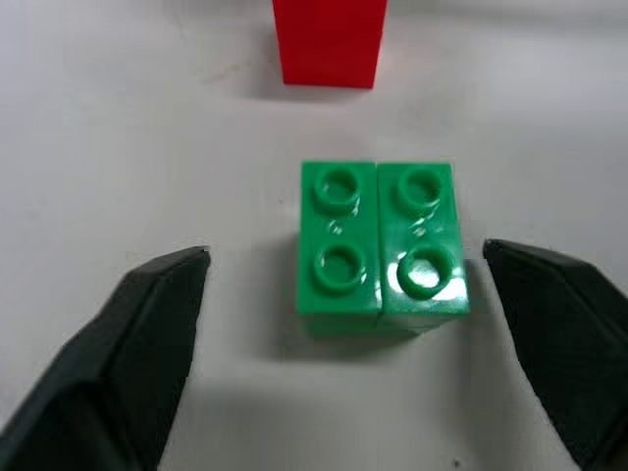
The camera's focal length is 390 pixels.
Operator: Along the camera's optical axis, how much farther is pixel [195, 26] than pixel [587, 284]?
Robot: 7.1 cm
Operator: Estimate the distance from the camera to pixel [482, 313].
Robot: 9.7 cm
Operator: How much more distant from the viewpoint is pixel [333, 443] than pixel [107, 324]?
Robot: 2.5 cm
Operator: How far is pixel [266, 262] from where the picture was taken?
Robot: 10.4 cm
